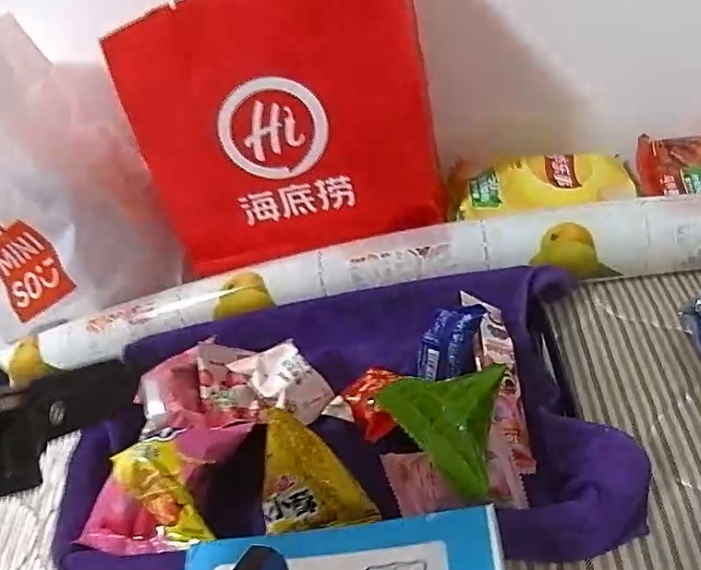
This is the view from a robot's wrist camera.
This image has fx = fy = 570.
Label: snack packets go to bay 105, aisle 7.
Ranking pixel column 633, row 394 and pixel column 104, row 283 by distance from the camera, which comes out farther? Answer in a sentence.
Depth comparison of pixel column 633, row 394 and pixel column 104, row 283: the farther is pixel column 104, row 283.
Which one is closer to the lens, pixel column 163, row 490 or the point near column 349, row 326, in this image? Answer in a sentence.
Measured from the camera, the closer of pixel column 163, row 490 and the point near column 349, row 326 is pixel column 163, row 490.
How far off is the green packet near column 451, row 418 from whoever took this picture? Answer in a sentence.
In this image, the depth of the green packet near column 451, row 418 is roughly 27.3 cm.
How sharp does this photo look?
It looks a little soft and blurry, with fine detail smeared.
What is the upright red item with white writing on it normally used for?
It is a bag, normally used for carrying things.
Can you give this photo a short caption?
Colourful wrapped snacks and shopping bags
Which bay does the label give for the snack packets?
Bay 105
